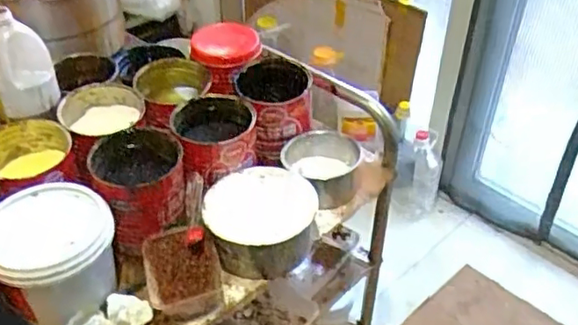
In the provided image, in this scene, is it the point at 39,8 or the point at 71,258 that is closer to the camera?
the point at 71,258

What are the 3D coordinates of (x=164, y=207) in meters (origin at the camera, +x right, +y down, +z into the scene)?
(-0.208, 0.076, 1.019)

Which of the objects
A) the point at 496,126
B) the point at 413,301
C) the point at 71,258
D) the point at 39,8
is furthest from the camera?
the point at 496,126

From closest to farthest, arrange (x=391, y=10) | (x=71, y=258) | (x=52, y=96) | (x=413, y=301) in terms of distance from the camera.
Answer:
(x=71, y=258) < (x=52, y=96) < (x=391, y=10) < (x=413, y=301)

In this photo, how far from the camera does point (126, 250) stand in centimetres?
102.8

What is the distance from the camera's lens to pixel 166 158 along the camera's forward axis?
1.050 metres

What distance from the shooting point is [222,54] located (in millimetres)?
1167

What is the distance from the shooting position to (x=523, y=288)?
1825mm

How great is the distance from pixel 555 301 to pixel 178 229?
1.267 meters

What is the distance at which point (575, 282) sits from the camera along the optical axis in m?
1.810

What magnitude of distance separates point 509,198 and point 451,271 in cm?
31.2

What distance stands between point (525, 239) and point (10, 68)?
155.3 cm

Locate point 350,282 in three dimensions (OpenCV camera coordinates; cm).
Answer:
(14.0, 27.5, 139.6)

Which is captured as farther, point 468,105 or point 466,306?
point 468,105

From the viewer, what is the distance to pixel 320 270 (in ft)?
4.581

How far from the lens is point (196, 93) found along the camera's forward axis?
44.87 inches

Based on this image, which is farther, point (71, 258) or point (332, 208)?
point (332, 208)

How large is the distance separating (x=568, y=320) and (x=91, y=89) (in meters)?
1.444

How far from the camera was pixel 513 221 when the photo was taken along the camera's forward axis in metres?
1.934

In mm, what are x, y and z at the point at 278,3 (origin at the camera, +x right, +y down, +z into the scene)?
(-32, -495, 1902)

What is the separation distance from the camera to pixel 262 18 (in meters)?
1.964

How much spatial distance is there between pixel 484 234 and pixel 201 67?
3.926 ft

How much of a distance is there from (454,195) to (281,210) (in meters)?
1.170
